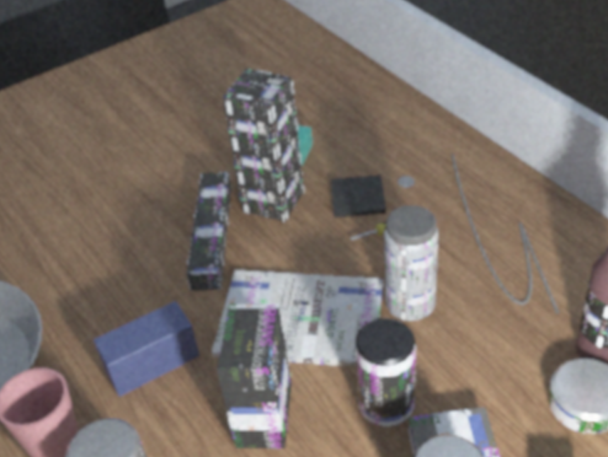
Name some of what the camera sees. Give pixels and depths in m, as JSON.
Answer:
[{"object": "cup", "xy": [32, 405], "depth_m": 0.987}, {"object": "can", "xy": [386, 371], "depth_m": 0.925}]

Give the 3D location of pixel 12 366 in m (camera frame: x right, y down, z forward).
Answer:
(-0.363, 0.172, 1.106)

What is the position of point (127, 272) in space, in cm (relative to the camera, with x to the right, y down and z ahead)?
(-24.4, 6.0, 121.4)

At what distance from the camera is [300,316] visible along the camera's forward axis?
3.668 feet

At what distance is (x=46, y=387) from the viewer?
0.98m

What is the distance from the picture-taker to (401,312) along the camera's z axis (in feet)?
3.60

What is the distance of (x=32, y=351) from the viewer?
3.604ft

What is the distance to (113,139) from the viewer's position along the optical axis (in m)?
1.43

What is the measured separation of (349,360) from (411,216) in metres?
0.19

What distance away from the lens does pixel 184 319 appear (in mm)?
1062

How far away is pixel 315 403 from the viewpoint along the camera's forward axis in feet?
3.39

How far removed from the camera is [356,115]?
1.43 metres
